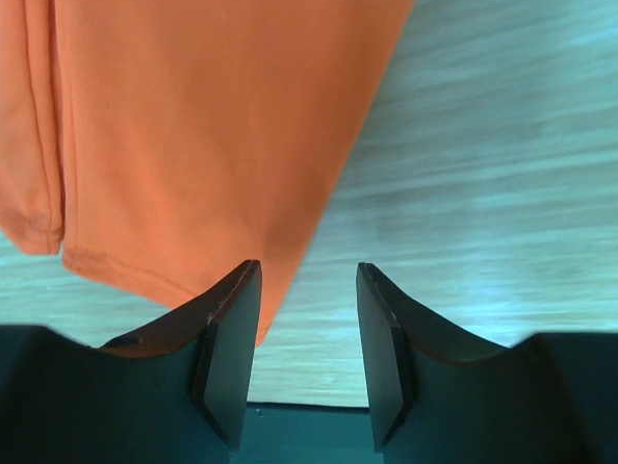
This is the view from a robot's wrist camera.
the orange cloth at pixel (188, 111) ↔ point (106, 72) distance = 3.3 cm
sensor-to-orange cloth at pixel (188, 111) distance = 14.7 cm
distance camera to point (106, 72) = 14.7 cm
closer: point (402, 344) or point (158, 146) = point (402, 344)
